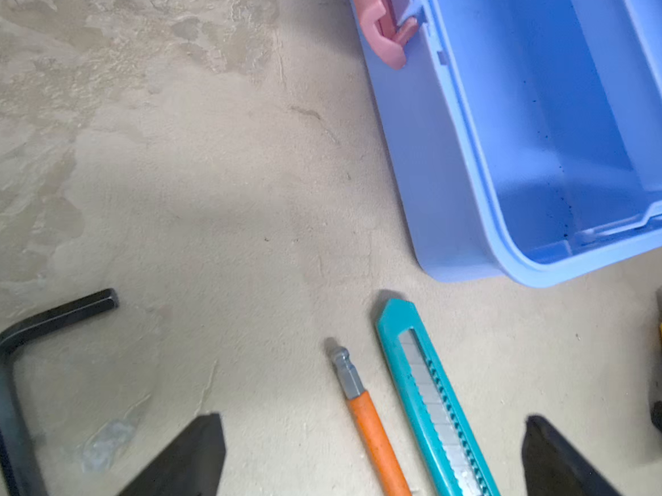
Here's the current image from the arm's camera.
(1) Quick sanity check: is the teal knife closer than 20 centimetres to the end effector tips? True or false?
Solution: True
